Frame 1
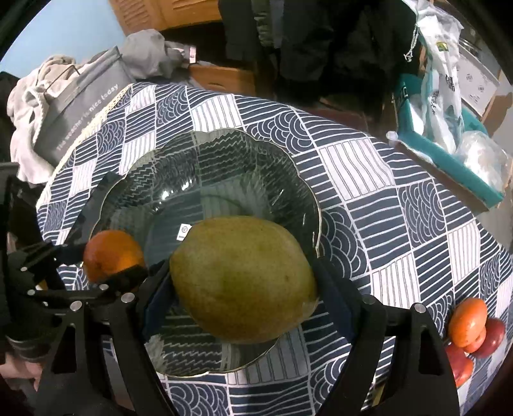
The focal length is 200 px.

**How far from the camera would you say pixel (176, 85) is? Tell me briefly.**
Looks like 306 millimeters.

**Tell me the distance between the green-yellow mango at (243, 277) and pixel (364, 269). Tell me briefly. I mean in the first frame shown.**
approx 124 millimeters

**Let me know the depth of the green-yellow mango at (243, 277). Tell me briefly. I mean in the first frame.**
It's 78 millimeters away.

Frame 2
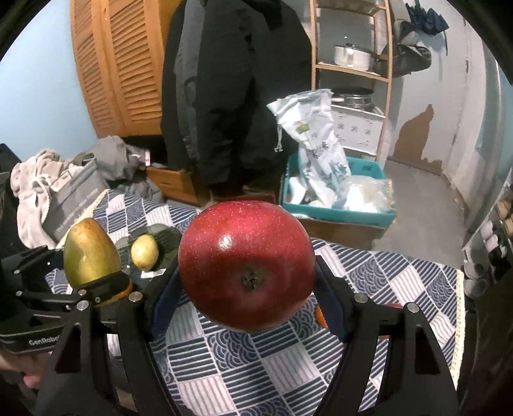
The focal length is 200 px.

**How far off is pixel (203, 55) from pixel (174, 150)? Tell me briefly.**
My estimate is 372 millimeters.

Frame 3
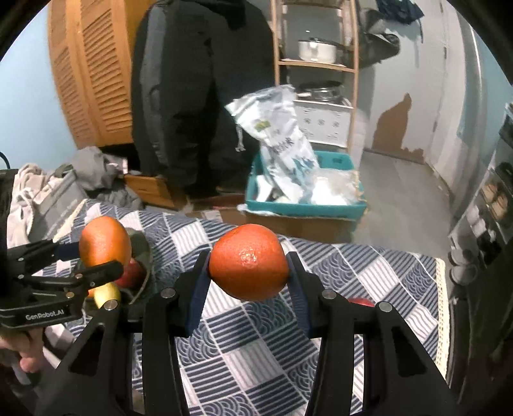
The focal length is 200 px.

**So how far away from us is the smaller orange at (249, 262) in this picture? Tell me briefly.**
Around 95 millimeters.

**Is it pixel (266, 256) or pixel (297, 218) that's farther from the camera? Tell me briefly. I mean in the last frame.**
pixel (297, 218)

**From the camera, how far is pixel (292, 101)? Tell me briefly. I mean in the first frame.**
The camera is 629 millimeters from pixel (292, 101).

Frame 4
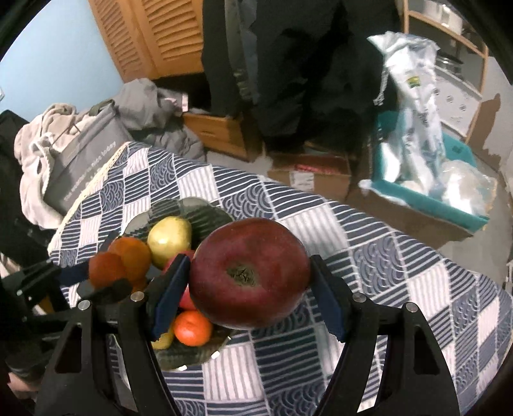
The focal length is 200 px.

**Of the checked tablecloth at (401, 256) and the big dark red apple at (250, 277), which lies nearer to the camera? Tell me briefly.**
The big dark red apple is closer to the camera.

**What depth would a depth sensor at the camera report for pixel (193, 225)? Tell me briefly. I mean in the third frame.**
Maybe 445 millimeters.

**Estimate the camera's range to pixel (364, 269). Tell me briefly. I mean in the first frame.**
I'd say 144 millimeters.

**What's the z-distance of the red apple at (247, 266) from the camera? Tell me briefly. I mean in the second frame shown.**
Depth: 76 millimeters.

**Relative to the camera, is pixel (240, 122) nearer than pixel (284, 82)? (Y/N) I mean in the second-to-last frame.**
Y

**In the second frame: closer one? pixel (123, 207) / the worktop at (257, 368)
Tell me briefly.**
The nearer one is the worktop at (257, 368).

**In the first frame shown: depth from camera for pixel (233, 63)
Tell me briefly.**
Somewhere near 594 millimeters.

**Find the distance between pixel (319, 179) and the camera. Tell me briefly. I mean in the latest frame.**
About 576 millimeters from the camera.

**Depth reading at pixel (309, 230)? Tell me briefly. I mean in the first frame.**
Maybe 141 millimeters.

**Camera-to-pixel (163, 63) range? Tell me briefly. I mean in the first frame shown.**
Looks like 521 millimeters.

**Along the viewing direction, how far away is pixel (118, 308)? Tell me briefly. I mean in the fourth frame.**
Its depth is about 62 millimeters.

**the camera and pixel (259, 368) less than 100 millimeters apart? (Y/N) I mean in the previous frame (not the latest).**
N

